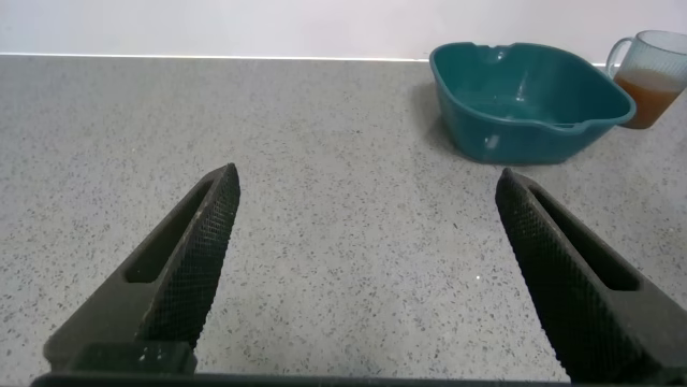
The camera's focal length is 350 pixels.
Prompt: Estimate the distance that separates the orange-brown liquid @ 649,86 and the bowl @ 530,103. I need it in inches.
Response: Roughly 5.3 in.

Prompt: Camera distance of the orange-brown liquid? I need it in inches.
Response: Approximately 17.4 in.

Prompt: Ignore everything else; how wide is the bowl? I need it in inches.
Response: Somewhere near 8.1 in.

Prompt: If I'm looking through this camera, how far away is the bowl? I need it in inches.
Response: Close to 19.9 in.

